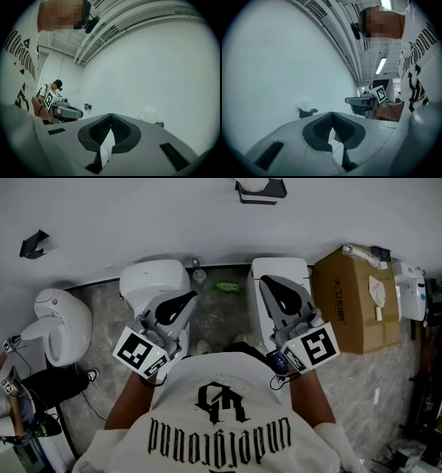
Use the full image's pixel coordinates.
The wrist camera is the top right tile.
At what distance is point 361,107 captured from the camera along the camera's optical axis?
24.0 centimetres

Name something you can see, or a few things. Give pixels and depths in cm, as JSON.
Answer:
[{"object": "roll", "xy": [304, 105], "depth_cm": 48.6}]

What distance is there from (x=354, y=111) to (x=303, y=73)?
578 mm

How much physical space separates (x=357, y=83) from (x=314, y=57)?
3754mm

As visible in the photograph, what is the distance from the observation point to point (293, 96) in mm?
407

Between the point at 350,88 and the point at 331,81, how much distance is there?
1.600 m

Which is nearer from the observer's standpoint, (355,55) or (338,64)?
(338,64)

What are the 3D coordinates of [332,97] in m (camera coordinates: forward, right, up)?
(0.977, 0.007, -0.187)

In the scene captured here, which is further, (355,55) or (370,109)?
(355,55)

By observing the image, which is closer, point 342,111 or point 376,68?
point 342,111

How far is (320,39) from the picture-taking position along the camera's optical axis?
0.721 meters

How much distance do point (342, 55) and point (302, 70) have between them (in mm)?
1266

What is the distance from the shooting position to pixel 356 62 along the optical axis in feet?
6.308

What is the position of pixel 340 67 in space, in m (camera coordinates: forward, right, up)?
(1.375, 0.230, 0.561)

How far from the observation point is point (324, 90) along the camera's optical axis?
30.91 inches

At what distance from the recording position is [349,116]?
8.1 centimetres

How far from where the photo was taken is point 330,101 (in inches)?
36.28

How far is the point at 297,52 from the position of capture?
0.425 meters
